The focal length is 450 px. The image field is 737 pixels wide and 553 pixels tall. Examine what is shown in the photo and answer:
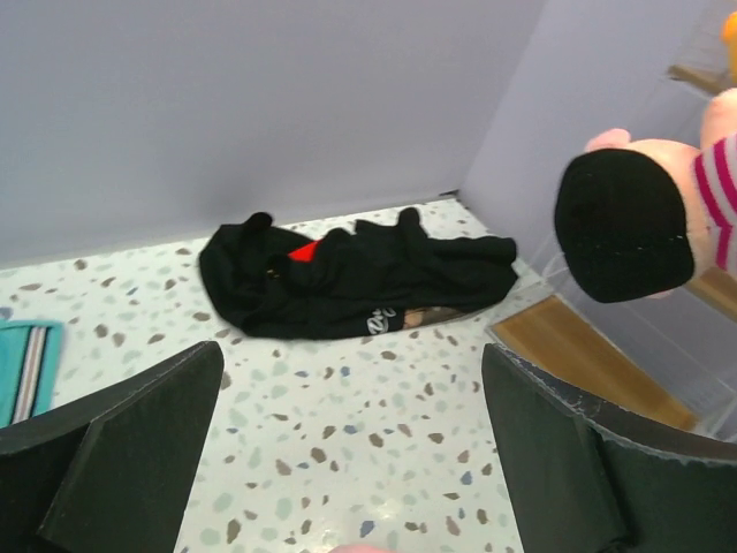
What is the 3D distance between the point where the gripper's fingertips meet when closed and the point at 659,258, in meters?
0.217

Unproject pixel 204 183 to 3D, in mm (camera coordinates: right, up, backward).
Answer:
(-250, 141, -653)

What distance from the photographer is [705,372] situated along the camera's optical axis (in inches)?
27.05

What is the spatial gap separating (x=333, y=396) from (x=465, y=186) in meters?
0.662

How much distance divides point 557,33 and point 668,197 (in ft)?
2.287

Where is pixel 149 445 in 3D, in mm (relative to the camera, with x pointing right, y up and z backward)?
(-50, -37, -99)

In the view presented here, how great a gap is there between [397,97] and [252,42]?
0.272 metres

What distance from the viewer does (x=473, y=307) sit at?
724 mm

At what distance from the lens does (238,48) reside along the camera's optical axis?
1.823ft

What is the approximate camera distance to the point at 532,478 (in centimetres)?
10.3

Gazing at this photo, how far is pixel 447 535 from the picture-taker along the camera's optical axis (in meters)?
0.463

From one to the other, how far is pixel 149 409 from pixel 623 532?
94 mm

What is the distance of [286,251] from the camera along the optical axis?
680 mm

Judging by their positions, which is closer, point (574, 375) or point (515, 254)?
point (574, 375)

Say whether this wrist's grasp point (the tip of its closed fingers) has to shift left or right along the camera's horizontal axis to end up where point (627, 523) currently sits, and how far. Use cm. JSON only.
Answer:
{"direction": "right", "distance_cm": 4.6}

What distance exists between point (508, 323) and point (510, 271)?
132 millimetres

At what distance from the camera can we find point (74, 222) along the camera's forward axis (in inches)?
22.93

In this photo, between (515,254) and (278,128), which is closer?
(278,128)

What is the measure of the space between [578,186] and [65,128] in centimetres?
54.4

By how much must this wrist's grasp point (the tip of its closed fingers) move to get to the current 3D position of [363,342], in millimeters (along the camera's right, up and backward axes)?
(-9, -62, -475)

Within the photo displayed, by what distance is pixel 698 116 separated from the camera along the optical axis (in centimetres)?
66.2

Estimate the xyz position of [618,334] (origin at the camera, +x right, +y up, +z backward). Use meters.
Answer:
(0.418, -0.094, -0.766)

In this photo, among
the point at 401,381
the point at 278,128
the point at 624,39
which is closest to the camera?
the point at 401,381

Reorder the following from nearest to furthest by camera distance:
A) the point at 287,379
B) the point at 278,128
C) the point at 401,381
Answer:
1. the point at 287,379
2. the point at 401,381
3. the point at 278,128

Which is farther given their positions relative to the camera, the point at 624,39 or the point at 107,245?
the point at 624,39

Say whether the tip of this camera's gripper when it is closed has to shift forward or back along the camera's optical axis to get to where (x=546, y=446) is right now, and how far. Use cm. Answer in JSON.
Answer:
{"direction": "back", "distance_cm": 5.3}

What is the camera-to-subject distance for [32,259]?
56.9 cm
